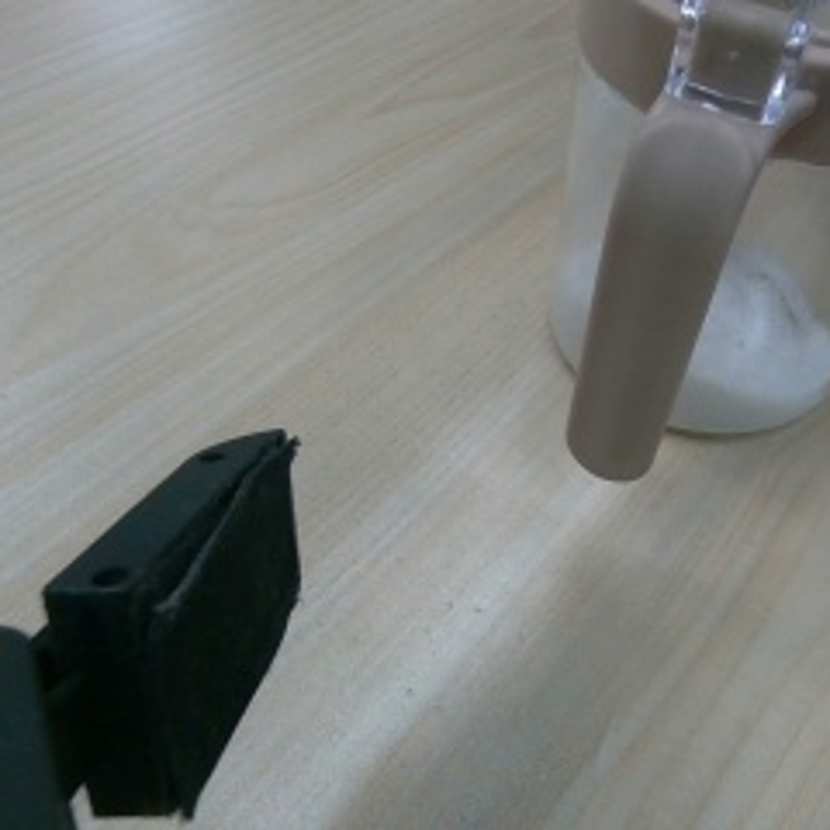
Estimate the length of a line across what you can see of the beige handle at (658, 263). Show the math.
Real size ≈ 1.7 cm
Edge pixels: (605, 240), (712, 288)
Size in the image = √((712 − 605)² + (288 − 240)²) = 117 px
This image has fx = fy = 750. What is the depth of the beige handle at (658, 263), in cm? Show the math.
Distance = focal length × real size ÷ size in the image = 750 × 1.7 ÷ 117 = 10.9 cm
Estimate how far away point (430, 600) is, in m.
0.152
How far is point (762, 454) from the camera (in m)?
0.180
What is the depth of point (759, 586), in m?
0.158
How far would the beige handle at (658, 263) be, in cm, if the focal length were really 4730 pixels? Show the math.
Distance = focal length × real size ÷ size in the image = 4730 × 1.7 ÷ 117 = 68.7 cm
